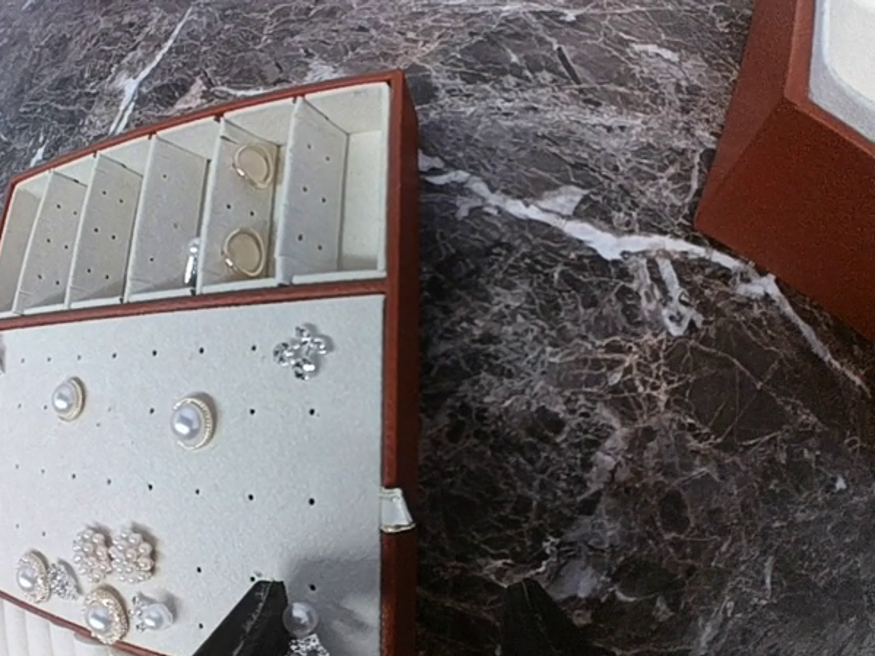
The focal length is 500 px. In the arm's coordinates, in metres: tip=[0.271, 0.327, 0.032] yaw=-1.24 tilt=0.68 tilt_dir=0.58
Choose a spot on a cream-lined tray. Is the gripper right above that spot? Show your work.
Cream-lined tray: pixel (295, 493)
Going straight down, the gripper lands at: (395, 605)
Gap right in the image ≈ -0.020 m
Gap up in the image ≈ 0.024 m
Image right, in the arm's axes = (cos(yaw), sin(yaw)) = (cos(-1.24), sin(-1.24)) = (0.325, -0.946)
Image up, in the arm's axes = (-sin(yaw), cos(yaw)) = (0.946, 0.325)
Move = gap right × image right + gap up × image up = -0.020 × (0.325, -0.946) + 0.024 × (0.946, 0.325) = (0.016, 0.027) m
New position = tip + move = (0.271, 0.327) + (0.016, 0.027) = (0.287, 0.354) m
Length of the move = √(0.016² + 0.027²) = 0.031 m
Lined up (within 0.02 m)? 0.031 ≥ 0.02, so no
